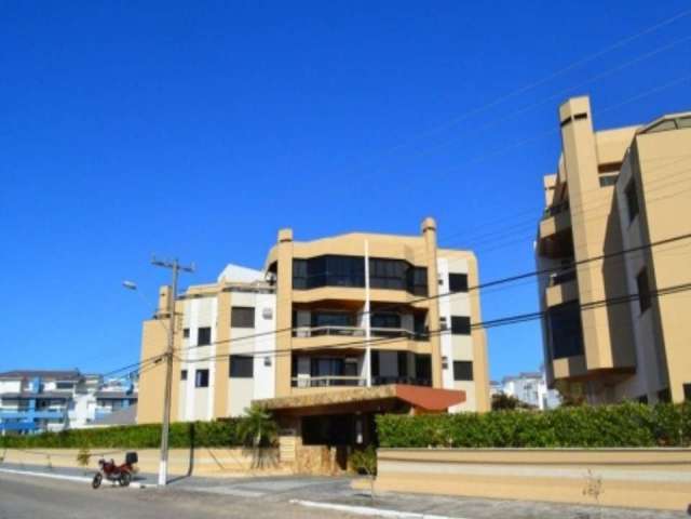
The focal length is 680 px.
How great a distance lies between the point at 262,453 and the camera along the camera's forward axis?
109 ft

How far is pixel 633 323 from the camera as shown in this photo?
26.5m

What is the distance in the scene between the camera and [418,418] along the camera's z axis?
74.1 feet

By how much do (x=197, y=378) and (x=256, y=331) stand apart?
17.4ft

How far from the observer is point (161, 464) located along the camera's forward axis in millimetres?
27547

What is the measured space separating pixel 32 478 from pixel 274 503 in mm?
19396

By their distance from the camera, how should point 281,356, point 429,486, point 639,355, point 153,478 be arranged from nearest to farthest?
1. point 429,486
2. point 639,355
3. point 153,478
4. point 281,356

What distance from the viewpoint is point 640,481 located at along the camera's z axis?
16156 mm

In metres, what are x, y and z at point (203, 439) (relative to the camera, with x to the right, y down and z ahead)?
(-6.96, 8.81, 33.53)

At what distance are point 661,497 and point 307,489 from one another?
12.5m

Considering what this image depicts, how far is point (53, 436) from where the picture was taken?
46.6 m

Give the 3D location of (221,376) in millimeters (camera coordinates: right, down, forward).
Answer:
(-8358, 7920, 46250)

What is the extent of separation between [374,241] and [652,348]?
81.1ft

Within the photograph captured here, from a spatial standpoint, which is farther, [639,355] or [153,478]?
[153,478]

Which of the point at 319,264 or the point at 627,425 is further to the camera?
the point at 319,264

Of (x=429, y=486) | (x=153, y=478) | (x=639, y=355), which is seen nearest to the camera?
(x=429, y=486)

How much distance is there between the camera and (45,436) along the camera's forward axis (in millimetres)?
47719

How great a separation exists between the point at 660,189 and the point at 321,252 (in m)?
26.3

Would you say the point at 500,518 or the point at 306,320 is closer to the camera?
the point at 500,518

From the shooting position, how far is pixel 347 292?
146 feet

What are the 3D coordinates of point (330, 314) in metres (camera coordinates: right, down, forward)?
(-0.99, 3.72, 46.66)

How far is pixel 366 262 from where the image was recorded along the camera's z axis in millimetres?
45500

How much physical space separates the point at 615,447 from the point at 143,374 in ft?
133
